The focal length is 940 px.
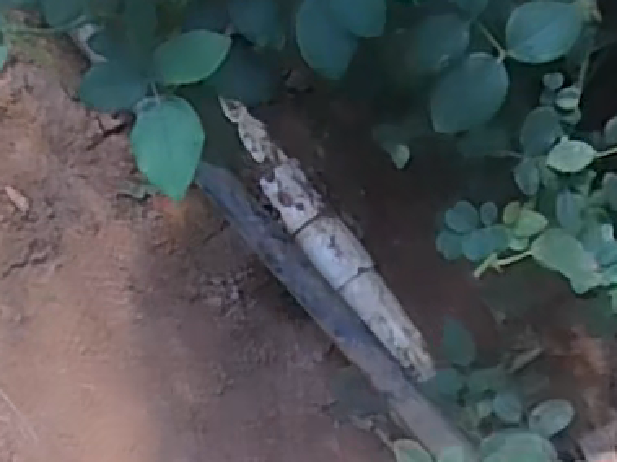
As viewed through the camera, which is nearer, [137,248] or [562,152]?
[562,152]

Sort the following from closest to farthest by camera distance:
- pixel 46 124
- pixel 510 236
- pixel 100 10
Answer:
1. pixel 100 10
2. pixel 510 236
3. pixel 46 124

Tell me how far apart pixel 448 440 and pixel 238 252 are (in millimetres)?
256

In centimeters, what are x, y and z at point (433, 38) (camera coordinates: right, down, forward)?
(7.6, -11.6, 56.5)

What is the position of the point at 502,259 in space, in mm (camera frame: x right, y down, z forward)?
(128, 19, 617)

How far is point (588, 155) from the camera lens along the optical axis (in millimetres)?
658

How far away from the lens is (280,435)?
2.764ft

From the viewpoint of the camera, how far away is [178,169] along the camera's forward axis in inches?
20.34

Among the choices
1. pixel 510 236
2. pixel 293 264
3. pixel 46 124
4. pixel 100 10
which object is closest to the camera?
pixel 100 10

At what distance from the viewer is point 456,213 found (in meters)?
0.64

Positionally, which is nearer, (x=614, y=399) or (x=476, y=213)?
(x=476, y=213)

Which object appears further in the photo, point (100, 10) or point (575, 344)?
point (575, 344)

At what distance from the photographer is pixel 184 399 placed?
2.800ft

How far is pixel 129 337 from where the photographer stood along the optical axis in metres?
0.87

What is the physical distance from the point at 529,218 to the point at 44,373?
48.6 centimetres

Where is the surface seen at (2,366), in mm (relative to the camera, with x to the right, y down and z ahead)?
(-284, 126, 876)

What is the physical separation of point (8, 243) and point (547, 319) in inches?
19.98

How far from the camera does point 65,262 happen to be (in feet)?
2.91

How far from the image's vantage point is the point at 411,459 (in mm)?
713

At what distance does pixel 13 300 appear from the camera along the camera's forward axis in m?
0.89

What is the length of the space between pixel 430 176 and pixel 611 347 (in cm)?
22.6

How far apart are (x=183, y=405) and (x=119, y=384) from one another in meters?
0.06

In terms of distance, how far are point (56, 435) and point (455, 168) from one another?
17.19 inches
